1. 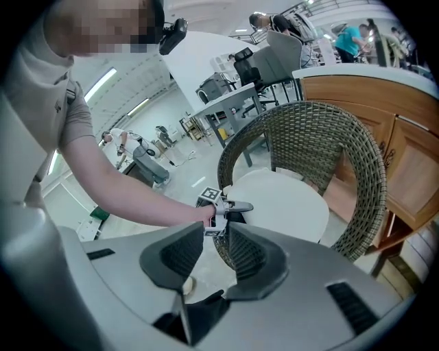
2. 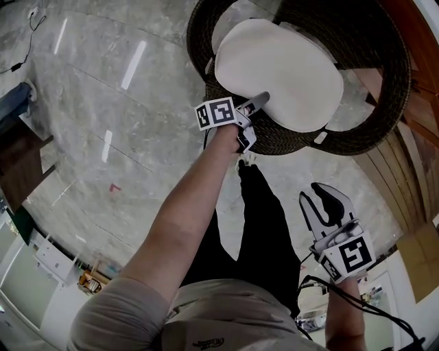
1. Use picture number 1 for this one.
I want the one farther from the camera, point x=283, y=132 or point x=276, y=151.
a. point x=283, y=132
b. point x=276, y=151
b. point x=276, y=151
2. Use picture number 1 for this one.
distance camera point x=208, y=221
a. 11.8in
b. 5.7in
a. 11.8in
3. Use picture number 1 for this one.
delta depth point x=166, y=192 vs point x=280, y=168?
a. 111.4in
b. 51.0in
b. 51.0in
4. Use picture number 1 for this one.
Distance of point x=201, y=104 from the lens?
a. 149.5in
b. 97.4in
b. 97.4in
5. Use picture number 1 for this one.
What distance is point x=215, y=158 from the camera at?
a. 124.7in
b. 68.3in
b. 68.3in
